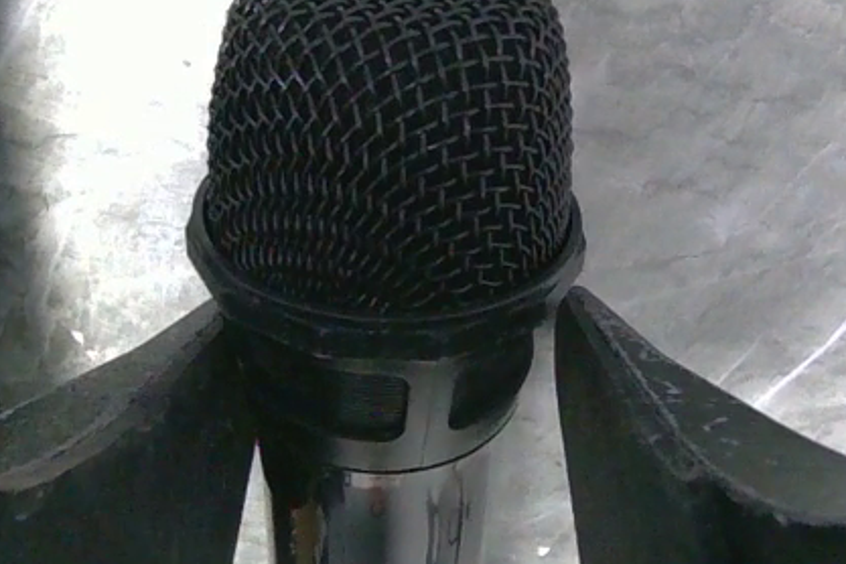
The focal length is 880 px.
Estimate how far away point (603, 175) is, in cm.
14.1
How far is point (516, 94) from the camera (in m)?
0.090
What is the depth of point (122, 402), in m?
0.089
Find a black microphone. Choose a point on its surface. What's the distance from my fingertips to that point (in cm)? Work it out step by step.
Where the fingertips would meet: pixel (412, 297), depth ~ 14.9 cm
Black microphone: pixel (388, 220), depth ~ 9.0 cm
Forward = object depth - fingertip depth = 9.0 - 14.9 = -5.9 cm
Right of the fingertips ~ 0.0 cm
Down from the fingertips ~ -1.5 cm
Distance = sqrt(forward**2 + right**2 + down**2) = sqrt((-5.9)**2 + 0.0**2 + (-1.5)**2) = 6.1 cm
